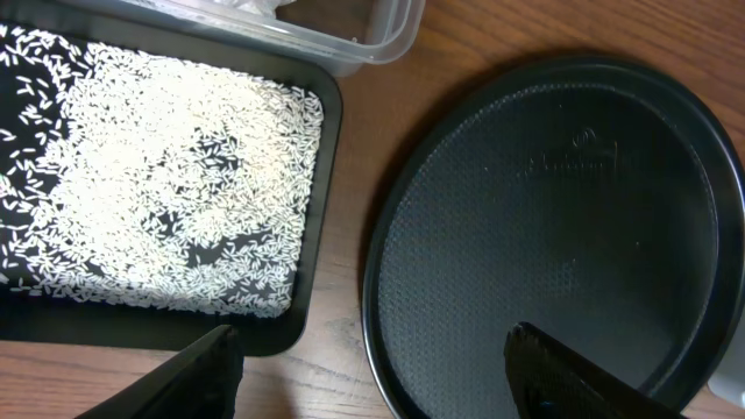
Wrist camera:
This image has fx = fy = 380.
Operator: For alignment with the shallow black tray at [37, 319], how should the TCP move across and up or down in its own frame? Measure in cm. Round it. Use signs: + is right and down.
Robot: (-21, 9)
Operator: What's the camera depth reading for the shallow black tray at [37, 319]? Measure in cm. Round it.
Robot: 23
